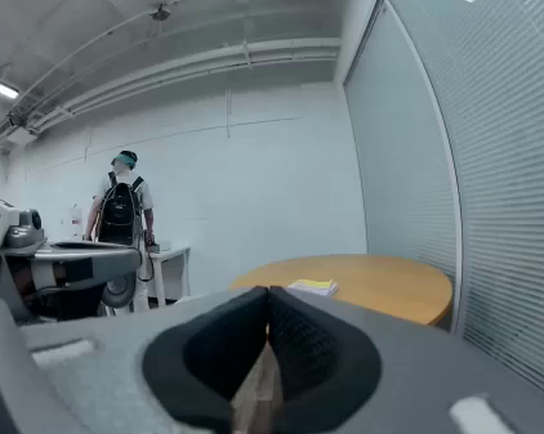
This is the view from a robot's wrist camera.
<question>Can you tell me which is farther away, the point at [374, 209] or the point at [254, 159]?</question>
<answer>the point at [254, 159]</answer>
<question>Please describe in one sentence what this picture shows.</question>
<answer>A dark gripper is in the foreground of a white-walled room with a rounded wooden table, while a person wearing a backpack stands in the background near robotic-looking equipment.</answer>
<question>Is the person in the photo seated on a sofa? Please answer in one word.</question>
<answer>No</answer>
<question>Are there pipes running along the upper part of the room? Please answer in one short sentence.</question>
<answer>Yes, pipes run along the upper part of the room.</answer>
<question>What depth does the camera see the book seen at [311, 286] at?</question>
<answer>about 0.8 m</answer>
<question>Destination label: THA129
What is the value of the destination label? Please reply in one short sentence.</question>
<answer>The destination label is THA129.</answer>
